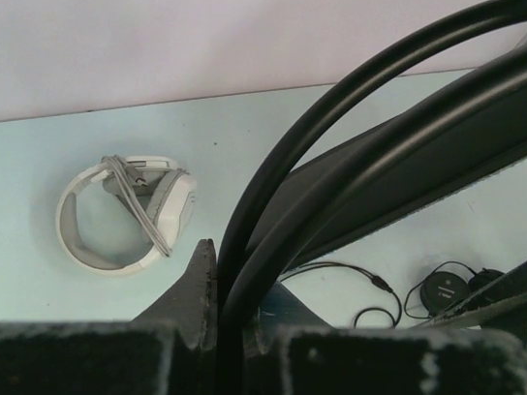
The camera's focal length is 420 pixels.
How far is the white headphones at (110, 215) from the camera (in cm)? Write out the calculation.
True span: about 19.2 cm
Endpoints: (56, 215), (190, 215)
Span in the image = 190 - 56 = 134 px
Depth = focal length * true span / span in the image = 420 * 19.2 / 134 = 60.2 cm
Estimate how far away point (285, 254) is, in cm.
7.9
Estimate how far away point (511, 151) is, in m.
0.075
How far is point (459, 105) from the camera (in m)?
0.067
